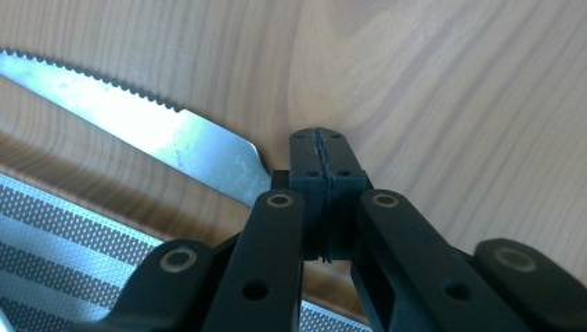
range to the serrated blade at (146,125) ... 4.1 inches.
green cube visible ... No.
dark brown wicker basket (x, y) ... Not in the image.
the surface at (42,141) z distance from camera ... 4.1 inches.
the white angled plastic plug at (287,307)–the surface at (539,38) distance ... No white angled plastic plug visible.
